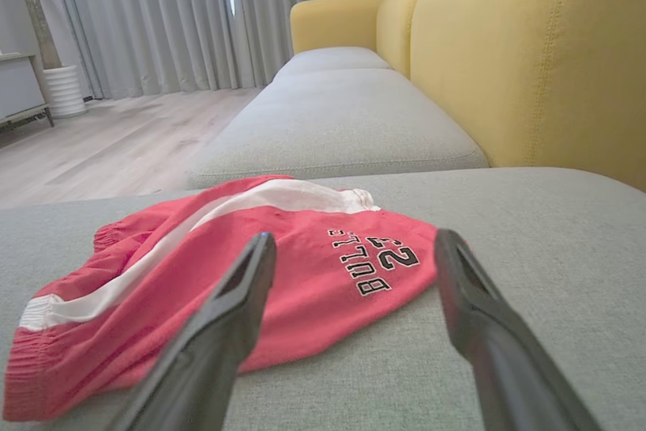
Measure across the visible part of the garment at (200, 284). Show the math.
Physical span: about 27.7 cm
Opposite edges: (16, 329), (435, 229)
Span in pixels = sqrt((435 - 16)^2 + (329 - 229)^2) = 431 px
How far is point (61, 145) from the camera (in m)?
2.215
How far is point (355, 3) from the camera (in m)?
2.594
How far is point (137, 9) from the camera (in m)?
3.299
